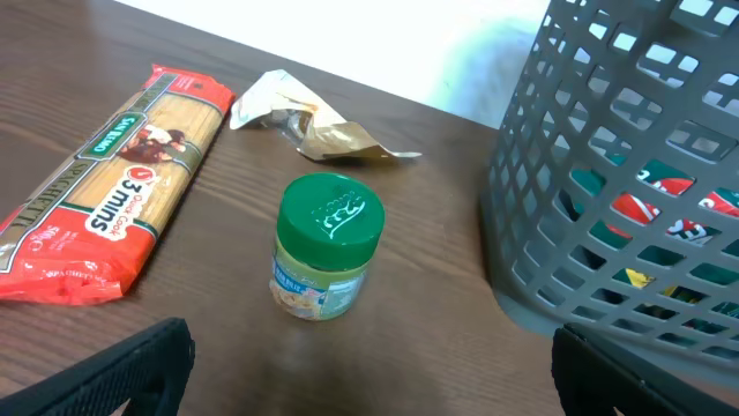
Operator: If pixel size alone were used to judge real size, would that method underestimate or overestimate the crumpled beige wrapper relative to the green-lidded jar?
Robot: Underestimate
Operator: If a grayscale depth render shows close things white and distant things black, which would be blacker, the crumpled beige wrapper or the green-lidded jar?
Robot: The crumpled beige wrapper
